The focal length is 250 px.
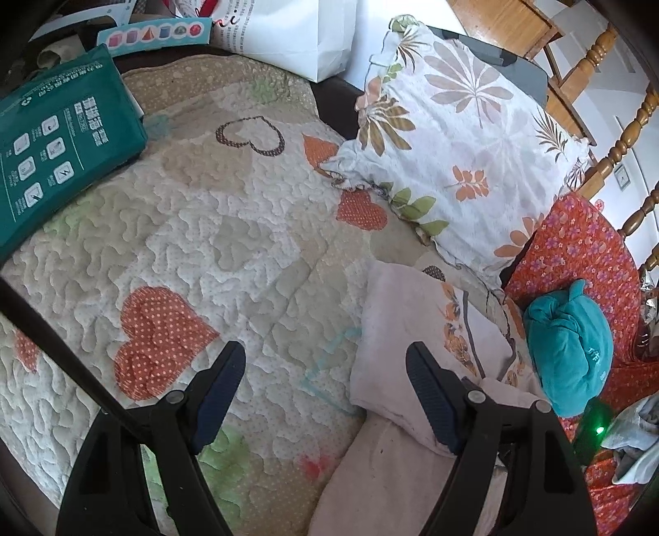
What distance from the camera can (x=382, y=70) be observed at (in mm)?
345

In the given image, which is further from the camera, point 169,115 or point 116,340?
point 169,115

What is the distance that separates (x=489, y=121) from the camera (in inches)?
11.67

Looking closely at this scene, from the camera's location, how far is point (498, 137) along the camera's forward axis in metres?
0.301

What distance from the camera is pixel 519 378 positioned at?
34.0 centimetres

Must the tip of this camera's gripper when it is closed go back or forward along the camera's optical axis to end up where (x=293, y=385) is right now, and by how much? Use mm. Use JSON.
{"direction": "forward", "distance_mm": 68}

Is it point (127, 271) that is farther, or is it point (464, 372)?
point (464, 372)

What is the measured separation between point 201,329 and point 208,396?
0.121 metres

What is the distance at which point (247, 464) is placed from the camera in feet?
0.463

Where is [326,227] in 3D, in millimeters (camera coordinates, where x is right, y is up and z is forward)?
(1, 60, 307)

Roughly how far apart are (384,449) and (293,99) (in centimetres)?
61.9

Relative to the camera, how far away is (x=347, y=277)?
291 millimetres

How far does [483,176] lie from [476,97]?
14.2 cm

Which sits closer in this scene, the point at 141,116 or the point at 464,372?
the point at 141,116

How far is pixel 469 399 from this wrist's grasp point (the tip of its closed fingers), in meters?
0.080

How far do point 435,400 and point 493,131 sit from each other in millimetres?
434

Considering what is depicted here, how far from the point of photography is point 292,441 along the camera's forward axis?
0.557 feet

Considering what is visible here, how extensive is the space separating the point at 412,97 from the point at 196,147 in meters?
0.348

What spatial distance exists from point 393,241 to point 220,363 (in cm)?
31.6

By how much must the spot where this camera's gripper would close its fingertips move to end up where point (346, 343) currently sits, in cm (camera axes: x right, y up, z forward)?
(2.1, -3.3, 11.8)

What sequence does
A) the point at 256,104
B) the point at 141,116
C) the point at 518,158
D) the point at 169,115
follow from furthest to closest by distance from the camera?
the point at 256,104 > the point at 518,158 > the point at 169,115 > the point at 141,116

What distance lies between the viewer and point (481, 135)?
0.313 metres

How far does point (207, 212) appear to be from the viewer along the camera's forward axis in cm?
23.2

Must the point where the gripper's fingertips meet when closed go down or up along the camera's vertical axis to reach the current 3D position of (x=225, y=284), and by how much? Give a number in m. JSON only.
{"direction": "up", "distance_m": 0.027}

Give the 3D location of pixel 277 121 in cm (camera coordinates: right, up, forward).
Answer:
(-8.4, 26.9, 37.4)

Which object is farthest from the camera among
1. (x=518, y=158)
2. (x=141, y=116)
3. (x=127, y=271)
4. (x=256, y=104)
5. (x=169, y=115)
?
(x=256, y=104)

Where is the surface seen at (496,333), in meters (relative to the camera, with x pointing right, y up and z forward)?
(0.288, -0.097, 0.349)
